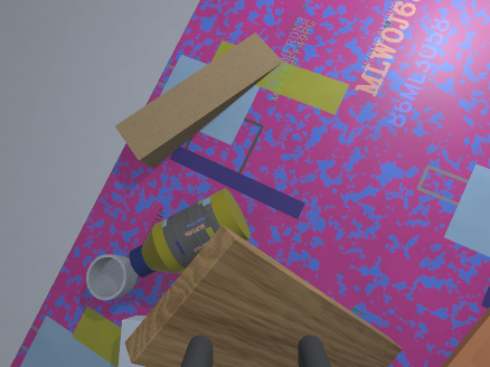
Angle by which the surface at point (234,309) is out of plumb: 35°
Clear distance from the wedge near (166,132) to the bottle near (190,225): 6.8 cm
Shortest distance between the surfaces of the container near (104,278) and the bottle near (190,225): 1.5 cm
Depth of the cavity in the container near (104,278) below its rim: 2.0 cm
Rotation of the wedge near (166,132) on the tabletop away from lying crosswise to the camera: 37°
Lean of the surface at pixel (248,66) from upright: 79°
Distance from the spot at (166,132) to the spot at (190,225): 11.1 cm
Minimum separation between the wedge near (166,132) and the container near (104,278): 10.0 cm
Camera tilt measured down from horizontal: 73°
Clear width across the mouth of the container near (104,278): 4.0 cm
